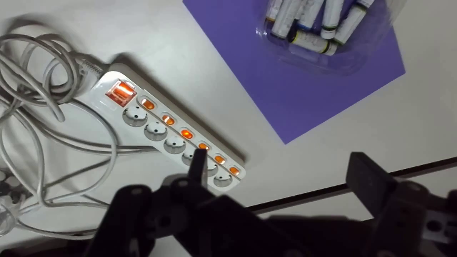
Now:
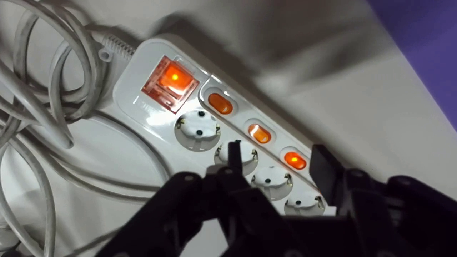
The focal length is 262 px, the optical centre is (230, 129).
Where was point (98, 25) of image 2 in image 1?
[77, 52]
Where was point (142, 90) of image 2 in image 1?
[105, 94]
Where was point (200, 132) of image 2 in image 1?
[136, 116]
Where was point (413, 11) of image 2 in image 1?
[245, 66]
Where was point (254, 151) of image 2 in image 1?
[165, 128]
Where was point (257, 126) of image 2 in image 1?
[167, 116]
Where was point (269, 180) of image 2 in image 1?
[174, 143]
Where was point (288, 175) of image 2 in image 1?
[184, 141]
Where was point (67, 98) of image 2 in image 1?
[53, 90]
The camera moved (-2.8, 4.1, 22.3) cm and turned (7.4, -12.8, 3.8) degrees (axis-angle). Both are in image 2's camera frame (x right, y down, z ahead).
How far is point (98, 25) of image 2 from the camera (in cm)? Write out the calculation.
In image 1: (77, 52)
Lens distortion: small
With the camera's turn undone = (77, 52) rotated by (-7.4, 12.8, -3.8) degrees = (147, 100)
Parallax in y = 100 - 25 = 75 px
Pixels from centre = 100 - 129 = -29 px
Depth = (focal length * move down - pixels from centre * move ahead) / parallax = (262 * 4.1 - (-29) * 22.3) / 75 = (1074.2 - (-646.7)) / 75 = 1720.9 / 75 = 22.9 cm
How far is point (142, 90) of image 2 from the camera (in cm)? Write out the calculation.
In image 1: (105, 94)
Lens distortion: small
With the camera's turn undone = (105, 94) rotated by (-7.4, 12.8, -3.8) degrees = (171, 135)
Parallax in y = 135 - 90 = 45 px
Pixels from centre = 135 - 129 = 6 px
Depth = (focal length * move down - pixels from centre * move ahead) / parallax = (262 * 4.1 - 6 * 22.3) / 45 = (1074.2 - 133.8) / 45 = 940.4 / 45 = 20.9 cm
